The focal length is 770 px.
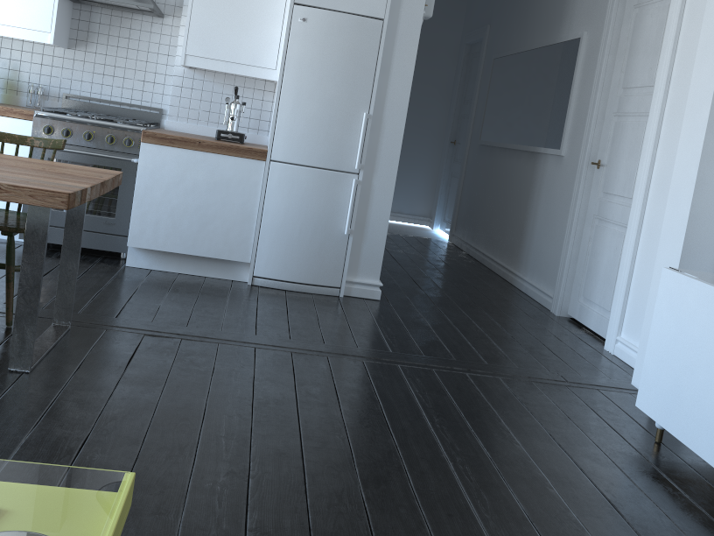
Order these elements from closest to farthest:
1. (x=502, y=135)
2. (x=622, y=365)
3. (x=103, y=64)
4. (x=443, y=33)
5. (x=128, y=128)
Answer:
(x=622, y=365), (x=128, y=128), (x=103, y=64), (x=502, y=135), (x=443, y=33)

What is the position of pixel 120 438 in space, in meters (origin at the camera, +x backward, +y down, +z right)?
(-2.53, 0.54, -0.76)

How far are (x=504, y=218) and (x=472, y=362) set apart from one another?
3.28 meters

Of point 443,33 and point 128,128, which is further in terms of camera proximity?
point 443,33

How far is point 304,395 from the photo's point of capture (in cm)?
319

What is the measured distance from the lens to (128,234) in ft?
16.5

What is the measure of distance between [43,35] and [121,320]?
2.34m

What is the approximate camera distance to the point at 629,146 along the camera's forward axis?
4.97 meters

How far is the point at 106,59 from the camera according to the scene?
5415 millimetres

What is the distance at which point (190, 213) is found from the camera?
487cm

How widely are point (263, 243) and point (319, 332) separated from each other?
102 cm

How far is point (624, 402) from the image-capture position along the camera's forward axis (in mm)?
3816

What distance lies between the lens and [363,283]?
5.14m

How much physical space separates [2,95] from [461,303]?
3576 millimetres

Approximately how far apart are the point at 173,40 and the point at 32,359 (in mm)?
3111

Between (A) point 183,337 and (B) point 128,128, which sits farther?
(B) point 128,128

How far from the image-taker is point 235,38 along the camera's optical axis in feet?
16.4

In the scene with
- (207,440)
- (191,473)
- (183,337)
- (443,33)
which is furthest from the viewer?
(443,33)

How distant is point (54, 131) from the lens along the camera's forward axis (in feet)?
15.9

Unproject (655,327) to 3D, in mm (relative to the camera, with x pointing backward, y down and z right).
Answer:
(-3277, 246, 1257)

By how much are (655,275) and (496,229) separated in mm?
3329

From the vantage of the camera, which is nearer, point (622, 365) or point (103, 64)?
point (622, 365)

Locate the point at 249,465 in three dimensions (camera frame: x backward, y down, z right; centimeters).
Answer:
(-254, 63, -34)
